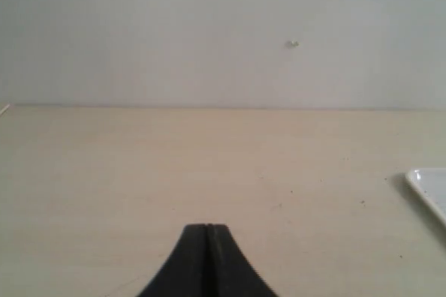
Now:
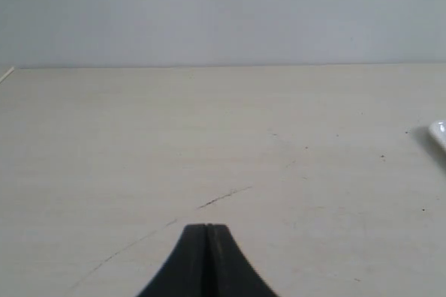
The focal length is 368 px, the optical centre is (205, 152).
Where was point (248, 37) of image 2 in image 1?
[238, 83]
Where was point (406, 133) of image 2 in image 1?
[385, 180]
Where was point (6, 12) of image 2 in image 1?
[7, 52]
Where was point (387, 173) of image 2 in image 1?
[366, 219]
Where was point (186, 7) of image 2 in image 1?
[180, 53]
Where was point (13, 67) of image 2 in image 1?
[10, 104]
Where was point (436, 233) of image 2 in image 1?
[412, 280]
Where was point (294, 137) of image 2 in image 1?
[280, 181]
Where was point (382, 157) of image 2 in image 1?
[362, 203]
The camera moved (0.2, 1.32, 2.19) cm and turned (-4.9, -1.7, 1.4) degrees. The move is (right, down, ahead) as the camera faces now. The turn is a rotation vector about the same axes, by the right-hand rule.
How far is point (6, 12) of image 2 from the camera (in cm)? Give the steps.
Same point in image 1: (7, 52)
Lens distortion: small
Without the rotation = (7, 52) rotated by (4.9, 1.7, -1.4) degrees = (13, 24)
Disparity in y = 24 - 12 = 12 px
Pixels from centre = 24 - 152 = -128 px
Depth = (focal length * move down - pixels from centre * move ahead) / disparity = (368 * 1.32 - (-128) * 2.19) / 12 = (485.76 - (-280.32)) / 12 = 766.08 / 12 = 63.8 cm
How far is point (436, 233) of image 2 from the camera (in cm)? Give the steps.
Same point in image 1: (412, 280)
Lens distortion: small
Without the rotation = (412, 280) rotated by (4.9, 1.7, -1.4) degrees = (424, 242)
Disparity in x = 424 - 436 = -12 px
Pixels from centre = 424 - 205 = 219 px
Depth = (focal length * move right - pixels from centre * move ahead) / disparity = (368 * 0.2 - 219 * 2.19) / (-12) = (73.6 - 479.61) / (-12) = -406.01 / (-12) = 33.8 cm
